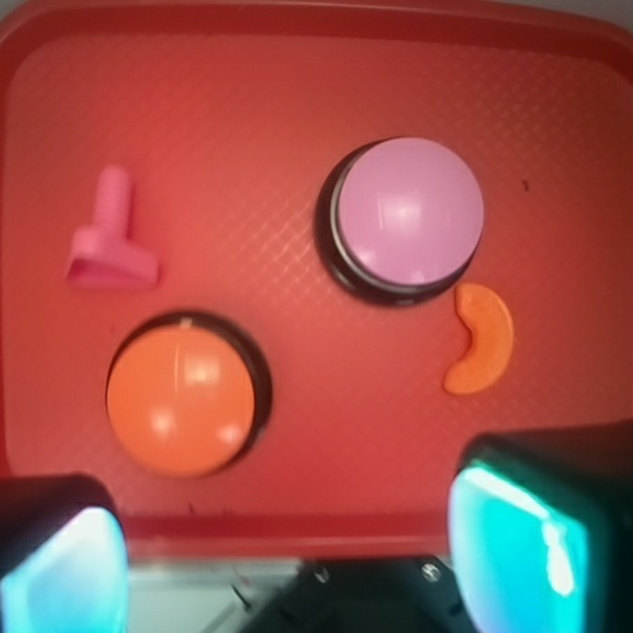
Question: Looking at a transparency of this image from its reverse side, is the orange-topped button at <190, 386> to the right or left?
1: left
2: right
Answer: 2

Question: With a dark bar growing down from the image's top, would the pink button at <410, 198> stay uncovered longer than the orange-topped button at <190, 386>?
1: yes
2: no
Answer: 2

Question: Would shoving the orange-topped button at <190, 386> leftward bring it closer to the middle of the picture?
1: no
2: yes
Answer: 1

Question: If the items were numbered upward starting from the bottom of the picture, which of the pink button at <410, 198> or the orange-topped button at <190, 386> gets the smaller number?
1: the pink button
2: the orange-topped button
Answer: 2

